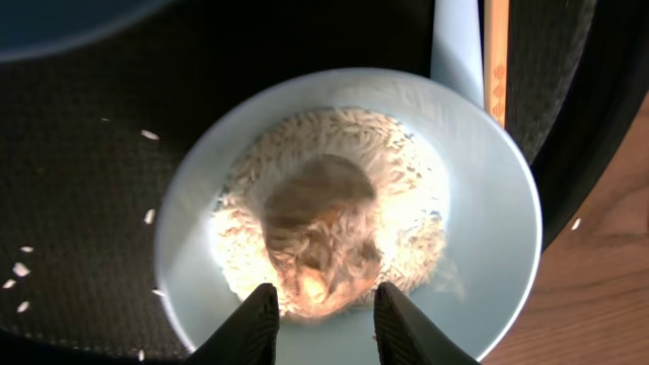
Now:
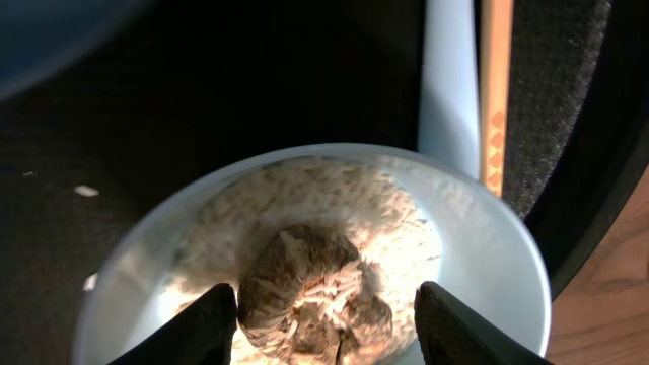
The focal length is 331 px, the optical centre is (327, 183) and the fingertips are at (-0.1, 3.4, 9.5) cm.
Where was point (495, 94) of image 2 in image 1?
[496, 50]
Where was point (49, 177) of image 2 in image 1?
[120, 123]
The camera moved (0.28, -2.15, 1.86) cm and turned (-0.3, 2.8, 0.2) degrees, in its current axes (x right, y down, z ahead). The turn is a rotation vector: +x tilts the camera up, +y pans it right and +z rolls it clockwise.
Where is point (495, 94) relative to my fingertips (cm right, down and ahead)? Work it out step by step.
Same point in image 1: (496, 50)
Lens distortion: small
Without the rotation = (496, 50) rotated by (0.3, -2.8, -0.2) degrees = (476, 51)
Shift in y = 51 - 94 = -43 px
Pixels from centre = 51 - 183 = -132 px
Depth = (focal length * move down - pixels from centre * move ahead) / shift = (331 * (-2.15) - (-132) * 1.86) / (-43) = (-711.65 - (-245.52)) / (-43) = -466.13 / (-43) = 10.8 cm
Right of the camera = (x - centre x) * depth / focal length = (495 - 327) * 10.8 / 331 = 5.5 cm
Down from the camera = (y - centre y) * depth / focal length = (94 - 183) * 10.8 / 331 = -2.9 cm
Offset = (right, down, depth) - fingertips = (5.5, -2.9, 10.8) - (-0.1, 3.4, 9.5) = (5.6, -6.3, 1.3) cm
Would closing now pinch that exact spot? no
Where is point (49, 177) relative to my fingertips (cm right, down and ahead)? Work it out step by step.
Same point in image 1: (120, 123)
Lens distortion: small
Without the rotation = (120, 123) rotated by (0.3, -2.8, -0.2) degrees = (96, 120)
Shift in y = 120 - 177 = -57 px
Pixels from centre = 120 - 183 = -63 px
Depth = (focal length * move down - pixels from centre * move ahead) / shift = (331 * (-2.15) - (-63) * 1.86) / (-57) = (-711.65 - (-117.18)) / (-57) = -594.47 / (-57) = 10.4 cm
Right of the camera ~ -8.9 cm
Down from the camera ~ -0.2 cm
Offset = (right, down, depth) - fingertips = (-8.9, -0.2, 10.4) - (-0.1, 3.4, 9.5) = (-8.8, -3.6, 0.9) cm
Would closing now pinch that exact spot? no
